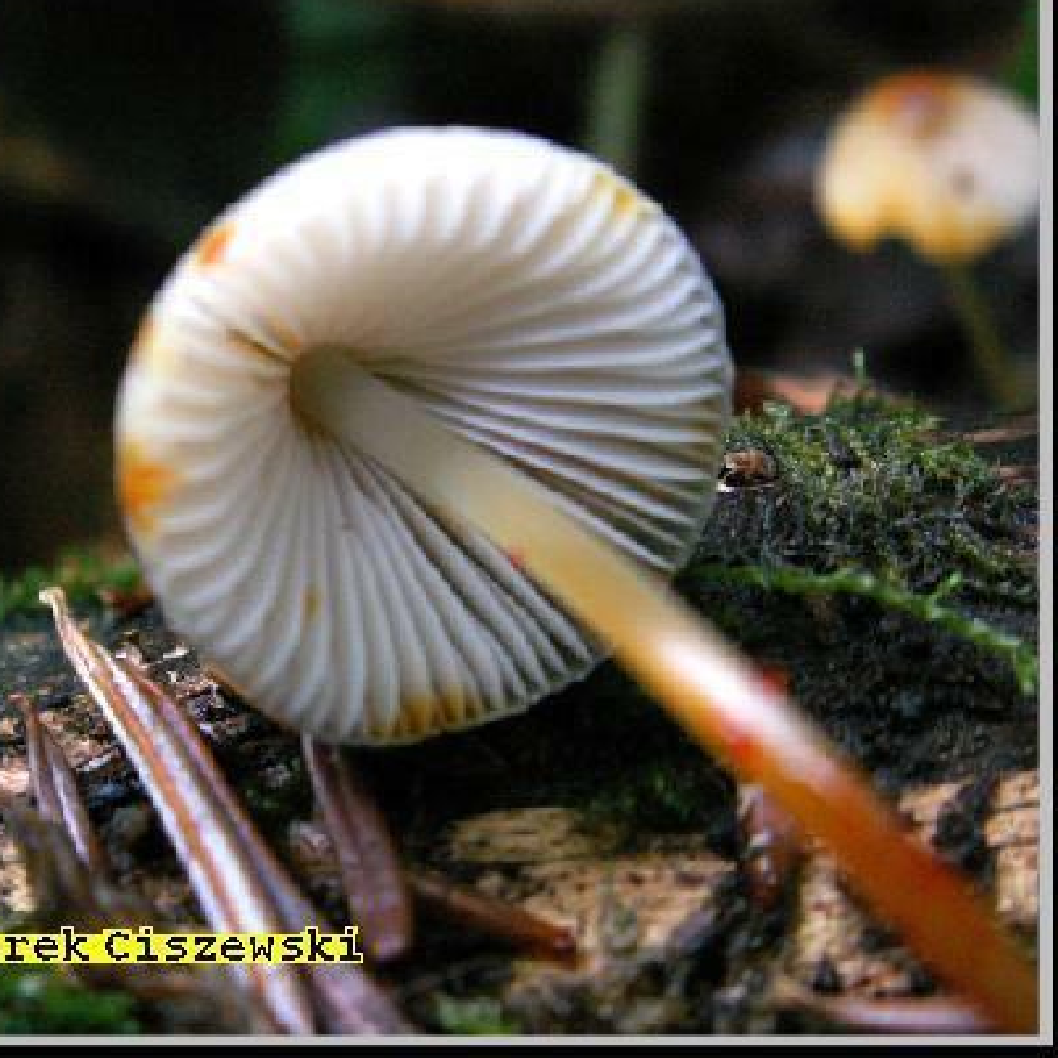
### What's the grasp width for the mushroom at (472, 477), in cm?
2 centimeters

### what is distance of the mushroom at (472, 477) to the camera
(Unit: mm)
65 millimeters

